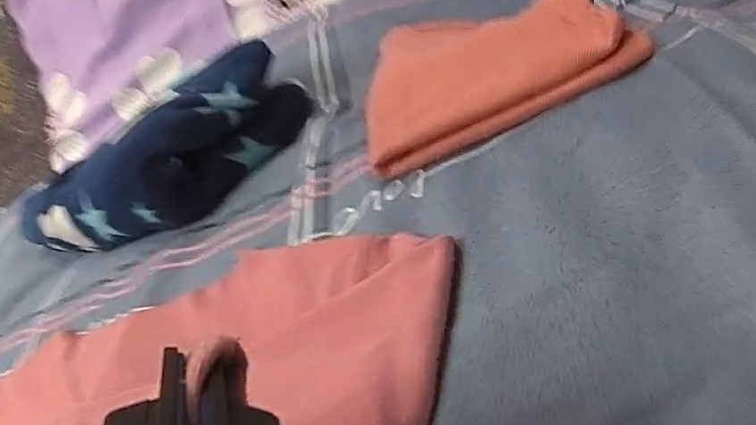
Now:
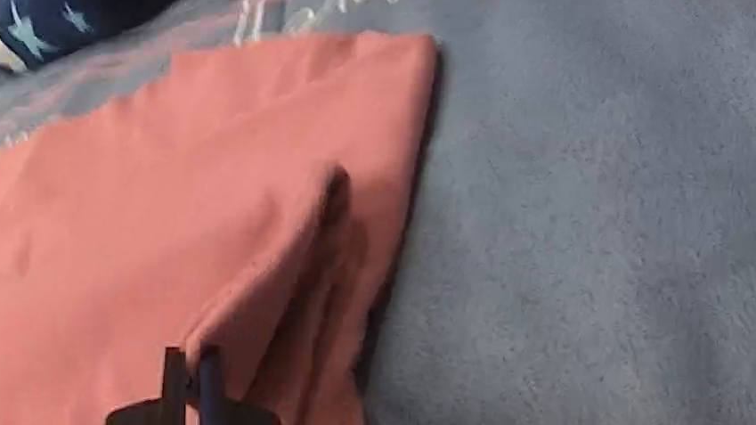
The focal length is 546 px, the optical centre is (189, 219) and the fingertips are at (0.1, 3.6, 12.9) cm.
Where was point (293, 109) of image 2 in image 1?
[345, 307]
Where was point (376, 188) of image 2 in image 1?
[413, 377]
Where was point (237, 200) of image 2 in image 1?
[307, 388]
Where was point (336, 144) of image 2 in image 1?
[381, 339]
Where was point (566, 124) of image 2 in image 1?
[555, 302]
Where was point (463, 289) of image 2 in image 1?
out of view
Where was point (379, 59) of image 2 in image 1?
[411, 261]
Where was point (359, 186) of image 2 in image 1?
[400, 376]
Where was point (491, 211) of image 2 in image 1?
[499, 380]
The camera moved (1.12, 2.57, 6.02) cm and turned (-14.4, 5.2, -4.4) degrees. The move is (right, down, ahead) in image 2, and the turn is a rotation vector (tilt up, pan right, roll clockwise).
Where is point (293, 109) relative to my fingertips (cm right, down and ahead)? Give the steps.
Match in image 1: (345, 307)
Lens distortion: too large to triangulate
Estimated depth ≈ 21.2 cm
Right of the camera = (x - centre x) × depth / focal length = (293 - 189) × 21.2 / 546 = 4.0 cm
Down from the camera = (y - centre y) × depth / focal length = (109 - 219) × 21.2 / 546 = -4.3 cm
Offset = (right, down, depth) - fingertips = (4.0, -4.3, 21.2) - (0.1, 3.6, 12.9) = (3.9, -7.9, 8.3) cm
Would closing now pinch that exact spot? no
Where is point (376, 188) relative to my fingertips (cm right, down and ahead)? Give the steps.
Match in image 1: (413, 377)
Lens distortion: too large to triangulate
Estimated depth ≈ 16.4 cm
Right of the camera ≈ 5.8 cm
Down from the camera ≈ -1.0 cm
Offset = (right, down, depth) - fingertips = (5.8, -1.0, 16.4) - (0.1, 3.6, 12.9) = (5.7, -4.6, 3.5) cm
Would closing now pinch that exact spot? no
